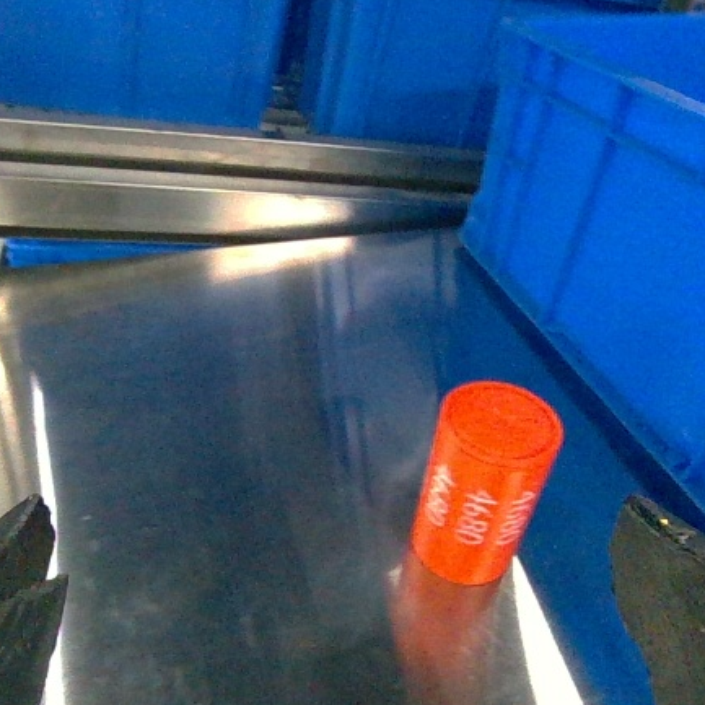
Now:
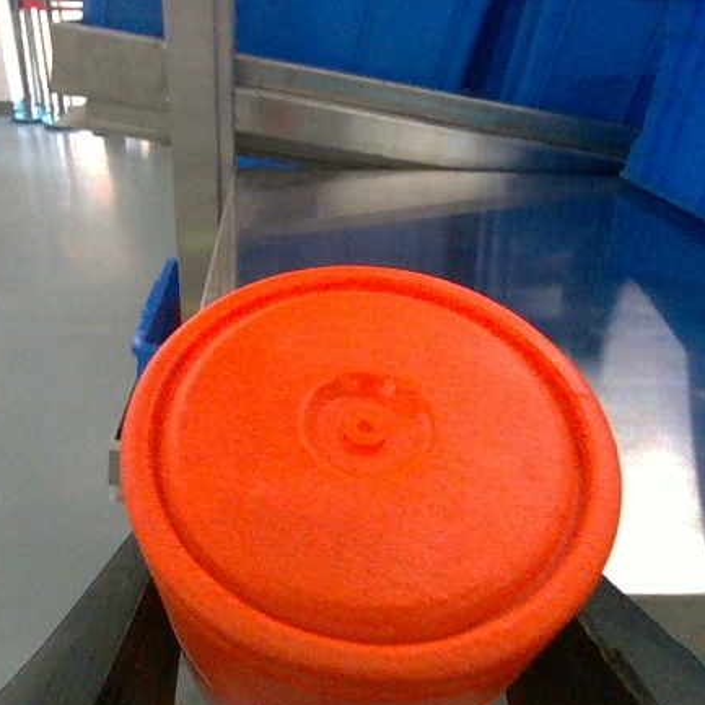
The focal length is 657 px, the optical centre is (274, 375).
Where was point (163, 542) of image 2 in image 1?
moved
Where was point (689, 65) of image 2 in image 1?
[529, 126]
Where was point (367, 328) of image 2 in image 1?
moved
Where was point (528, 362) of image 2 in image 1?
moved
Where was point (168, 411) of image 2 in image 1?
moved
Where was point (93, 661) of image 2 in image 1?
on the gripper
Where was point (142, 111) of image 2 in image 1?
out of view
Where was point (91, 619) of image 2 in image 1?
on the gripper
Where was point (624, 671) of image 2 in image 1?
on the gripper
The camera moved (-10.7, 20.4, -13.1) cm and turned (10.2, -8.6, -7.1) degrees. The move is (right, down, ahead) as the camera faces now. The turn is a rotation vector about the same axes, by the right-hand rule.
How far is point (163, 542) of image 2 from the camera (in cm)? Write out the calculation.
In image 1: it moved, so can't triangulate
Depth ≈ 6.1 cm
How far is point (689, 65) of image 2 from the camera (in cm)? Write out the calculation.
In image 1: (529, 126)
Lens distortion: small
Corrected for the turn = (529, 126) rotated by (-10.2, 8.6, 7.1) degrees = (658, 279)
Disparity in y = 279 - 65 = 214 px
Pixels from centre = 279 - 375 = -96 px
Depth = (focal length * move down - pixels from centre * move ahead) / disparity = (657 * 20.4 - (-96) * (-13.1)) / 214 = (13402.8 - 1257.6) / 214 = 12145.2 / 214 = 56.8 cm
